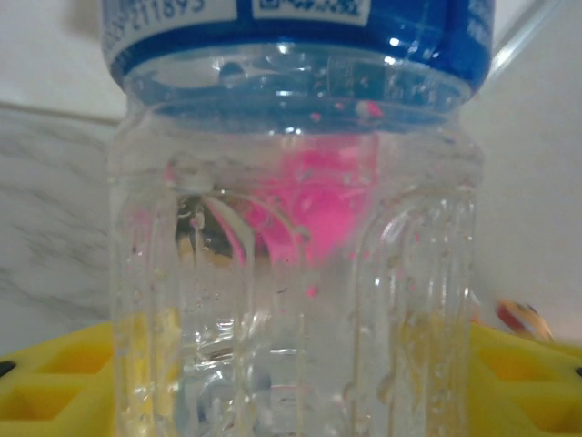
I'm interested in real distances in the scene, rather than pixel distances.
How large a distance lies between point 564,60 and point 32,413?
81.1 centimetres

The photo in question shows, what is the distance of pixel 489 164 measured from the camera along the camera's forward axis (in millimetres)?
708

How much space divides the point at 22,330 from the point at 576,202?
773 mm

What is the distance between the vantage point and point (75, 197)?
403mm

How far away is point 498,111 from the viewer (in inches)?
27.33

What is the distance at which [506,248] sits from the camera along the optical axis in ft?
2.225

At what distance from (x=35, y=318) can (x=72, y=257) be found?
6.9cm

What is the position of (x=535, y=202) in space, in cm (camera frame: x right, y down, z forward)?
(44.5, -2.6, 63.9)

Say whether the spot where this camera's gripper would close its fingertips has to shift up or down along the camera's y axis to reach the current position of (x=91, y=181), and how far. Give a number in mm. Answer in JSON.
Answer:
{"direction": "up", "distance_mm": 72}

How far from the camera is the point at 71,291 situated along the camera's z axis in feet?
1.101

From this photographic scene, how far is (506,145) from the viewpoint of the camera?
682mm

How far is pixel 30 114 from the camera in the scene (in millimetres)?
450

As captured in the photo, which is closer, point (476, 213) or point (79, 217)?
point (79, 217)

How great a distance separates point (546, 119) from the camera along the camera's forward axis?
0.628 m

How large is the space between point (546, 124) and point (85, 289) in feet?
2.468

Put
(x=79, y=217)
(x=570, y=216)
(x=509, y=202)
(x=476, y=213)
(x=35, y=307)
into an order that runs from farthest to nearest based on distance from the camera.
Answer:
(x=476, y=213) → (x=509, y=202) → (x=570, y=216) → (x=79, y=217) → (x=35, y=307)

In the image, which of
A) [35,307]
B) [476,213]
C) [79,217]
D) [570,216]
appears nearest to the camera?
[35,307]

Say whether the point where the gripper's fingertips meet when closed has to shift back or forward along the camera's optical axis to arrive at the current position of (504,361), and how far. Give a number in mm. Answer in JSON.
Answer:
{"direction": "back", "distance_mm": 29}

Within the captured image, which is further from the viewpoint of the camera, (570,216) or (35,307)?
(570,216)

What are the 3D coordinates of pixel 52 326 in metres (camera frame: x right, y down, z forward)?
(-0.209, 0.096, 0.310)

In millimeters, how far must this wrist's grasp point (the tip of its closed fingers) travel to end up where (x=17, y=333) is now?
311

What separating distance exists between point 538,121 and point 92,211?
0.734 meters

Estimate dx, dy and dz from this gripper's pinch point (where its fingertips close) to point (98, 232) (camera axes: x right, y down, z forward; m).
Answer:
(-0.211, -0.013, 0.294)

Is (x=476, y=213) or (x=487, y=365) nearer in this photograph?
(x=487, y=365)

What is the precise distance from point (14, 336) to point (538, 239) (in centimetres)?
75.9

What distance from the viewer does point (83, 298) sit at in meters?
0.337

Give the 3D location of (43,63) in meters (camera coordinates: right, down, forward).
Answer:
(-0.294, -0.183, 0.420)
